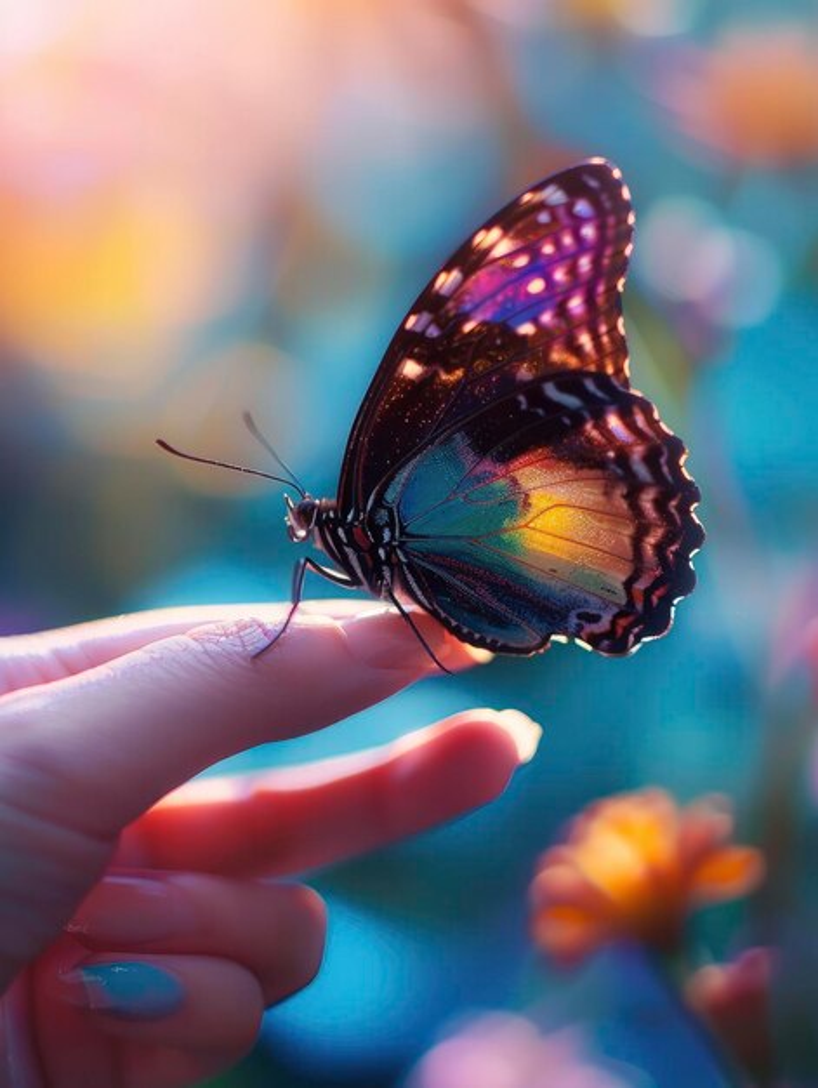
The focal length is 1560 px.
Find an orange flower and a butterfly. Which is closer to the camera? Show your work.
Orange flower: pixel (638, 873), depth ≈ 20.4 cm
Butterfly: pixel (514, 445), depth ≈ 17.4 cm
Compare the depths: 17.4 < 20.4
Closer to the camera: butterfly
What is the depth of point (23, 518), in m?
0.251
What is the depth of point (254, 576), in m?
0.249
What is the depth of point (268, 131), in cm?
25.7
